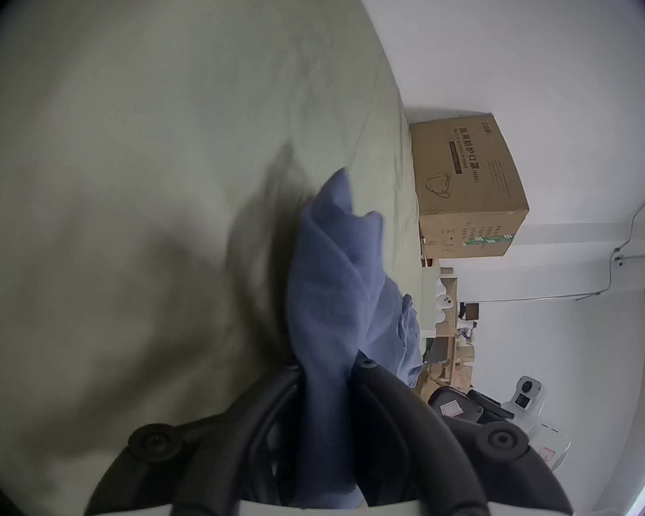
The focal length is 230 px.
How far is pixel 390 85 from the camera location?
0.588m

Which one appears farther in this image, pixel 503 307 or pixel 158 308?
pixel 503 307

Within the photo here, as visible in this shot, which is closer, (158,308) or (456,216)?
(158,308)

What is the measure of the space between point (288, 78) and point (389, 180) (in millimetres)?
299

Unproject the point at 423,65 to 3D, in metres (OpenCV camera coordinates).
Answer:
(0.444, -0.864, 0.720)

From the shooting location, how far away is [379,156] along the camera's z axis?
1.106 feet

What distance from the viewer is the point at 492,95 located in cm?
73.2

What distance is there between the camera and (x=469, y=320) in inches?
95.12

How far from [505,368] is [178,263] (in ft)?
11.517

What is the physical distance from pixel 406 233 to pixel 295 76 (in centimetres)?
45.2

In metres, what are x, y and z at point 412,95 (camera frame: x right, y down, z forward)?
(0.443, -0.811, 0.893)

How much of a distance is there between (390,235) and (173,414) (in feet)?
1.179

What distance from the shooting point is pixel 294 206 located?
0.143 metres

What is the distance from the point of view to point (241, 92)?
9.6 centimetres

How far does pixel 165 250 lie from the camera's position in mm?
73

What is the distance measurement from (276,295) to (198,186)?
72 millimetres

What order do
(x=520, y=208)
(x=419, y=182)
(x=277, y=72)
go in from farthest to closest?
(x=419, y=182) > (x=520, y=208) > (x=277, y=72)

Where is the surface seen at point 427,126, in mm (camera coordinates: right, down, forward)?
(563, -707, 1017)

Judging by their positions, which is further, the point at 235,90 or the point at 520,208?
the point at 520,208

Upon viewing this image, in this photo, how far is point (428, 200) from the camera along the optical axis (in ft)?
2.935

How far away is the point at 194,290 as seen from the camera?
0.084 m

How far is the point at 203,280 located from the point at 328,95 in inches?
7.73

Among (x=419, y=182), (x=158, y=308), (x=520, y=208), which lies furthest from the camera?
(x=419, y=182)
